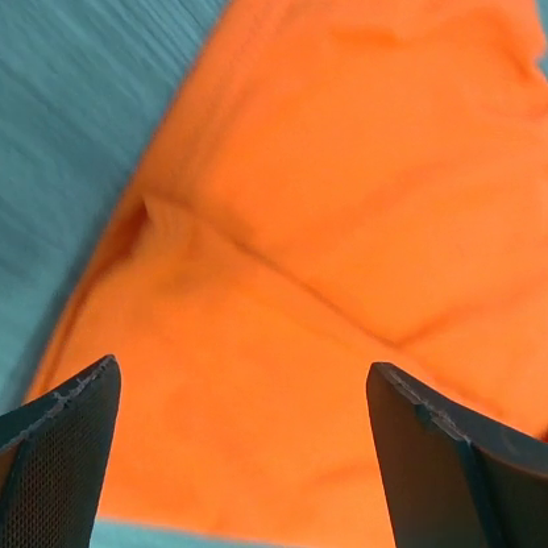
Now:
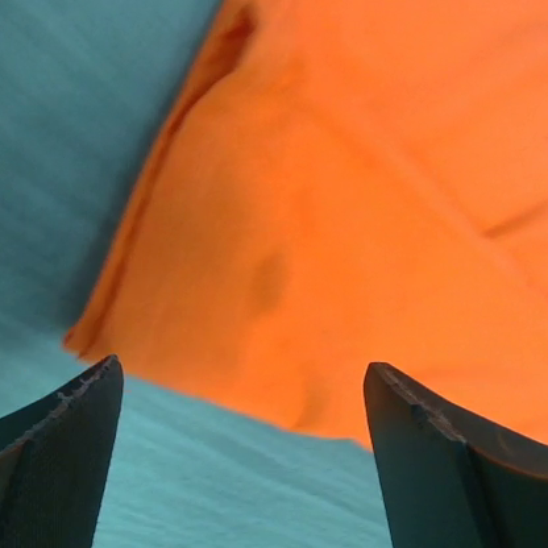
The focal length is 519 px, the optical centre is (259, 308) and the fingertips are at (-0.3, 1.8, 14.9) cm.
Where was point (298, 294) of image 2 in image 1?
[207, 419]
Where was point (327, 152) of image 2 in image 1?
[227, 296]
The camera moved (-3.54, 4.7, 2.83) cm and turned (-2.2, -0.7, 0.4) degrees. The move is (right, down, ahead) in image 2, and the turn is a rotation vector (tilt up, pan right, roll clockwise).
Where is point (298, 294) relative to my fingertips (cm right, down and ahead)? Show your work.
Match in image 1: (207, 419)
Lens distortion: small
Without the rotation = (207, 419) rotated by (2.2, 0.7, -0.4) degrees = (214, 399)
Disparity in y = 399 - 294 = 105 px
Pixels from centre = 399 - 308 = 91 px
Depth = (focal length × move down - pixels from centre × move ahead) / disparity = (519 × 4.7 - 91 × 2.83) / 105 = (2439.3 - 257.53) / 105 = 2181.77 / 105 = 20.8 cm
Right of the camera = (x - centre x) × depth / focal length = (298 - 259) × 20.8 / 519 = 1.6 cm
Down from the camera = (y - centre y) × depth / focal length = (294 - 308) × 20.8 / 519 = -0.6 cm
Offset = (right, down, depth) - fingertips = (1.6, -0.6, 20.8) - (-0.3, 1.8, 14.9) = (1.9, -2.4, 5.9) cm
Between the fingers? no
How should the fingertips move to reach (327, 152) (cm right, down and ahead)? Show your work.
Match in image 1: (227, 296)
Lens distortion: small
Without the rotation = (227, 296) rotated by (2.2, 0.7, -0.4) degrees = (233, 276)
Disparity in y = 276 - 152 = 124 px
Pixels from centre = 276 - 308 = -32 px
Depth = (focal length × move down - pixels from centre × move ahead) / disparity = (519 × 4.7 - (-32) × 2.83) / 124 = (2439.3 - (-90.56)) / 124 = 2529.86 / 124 = 20.4 cm
Right of the camera = (x - centre x) × depth / focal length = (327 - 259) × 20.4 / 519 = 2.7 cm
Down from the camera = (y - centre y) × depth / focal length = (152 - 308) × 20.4 / 519 = -6.1 cm
Offset = (right, down, depth) - fingertips = (2.7, -6.1, 20.4) - (-0.3, 1.8, 14.9) = (3.0, -7.9, 5.5) cm
Between the fingers? no
